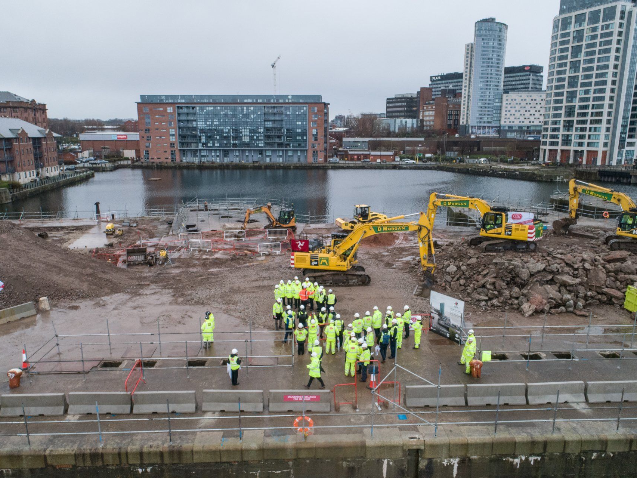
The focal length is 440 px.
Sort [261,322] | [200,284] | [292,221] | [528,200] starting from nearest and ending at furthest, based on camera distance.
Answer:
1. [261,322]
2. [200,284]
3. [292,221]
4. [528,200]

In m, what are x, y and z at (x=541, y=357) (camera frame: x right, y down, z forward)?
(7.96, 4.22, 15.79)

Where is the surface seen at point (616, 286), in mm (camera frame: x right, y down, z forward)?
(14141, 2253, 20984)

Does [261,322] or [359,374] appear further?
[261,322]

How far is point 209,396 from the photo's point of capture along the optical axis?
491 inches

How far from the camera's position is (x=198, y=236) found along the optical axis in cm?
3622

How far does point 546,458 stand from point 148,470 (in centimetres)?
1046

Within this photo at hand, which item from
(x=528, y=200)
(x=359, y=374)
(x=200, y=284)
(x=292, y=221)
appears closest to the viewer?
(x=359, y=374)

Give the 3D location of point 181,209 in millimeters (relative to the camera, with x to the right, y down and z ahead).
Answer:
(-14432, -3092, 46094)

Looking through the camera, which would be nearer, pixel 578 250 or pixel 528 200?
pixel 578 250

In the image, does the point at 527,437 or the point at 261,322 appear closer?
the point at 527,437

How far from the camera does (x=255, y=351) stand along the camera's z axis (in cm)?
1628

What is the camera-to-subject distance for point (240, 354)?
16.3m

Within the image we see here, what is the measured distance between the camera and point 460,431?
11759 millimetres

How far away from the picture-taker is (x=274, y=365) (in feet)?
49.3

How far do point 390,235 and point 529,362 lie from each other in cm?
2177

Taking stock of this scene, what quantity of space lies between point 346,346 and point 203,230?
27.8m

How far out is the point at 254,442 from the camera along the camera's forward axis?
1126cm

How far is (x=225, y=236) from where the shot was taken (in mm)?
36325

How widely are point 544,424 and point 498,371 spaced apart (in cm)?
281

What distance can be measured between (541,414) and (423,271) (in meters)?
11.5

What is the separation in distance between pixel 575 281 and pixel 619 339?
353 centimetres

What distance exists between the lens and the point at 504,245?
26.1 meters
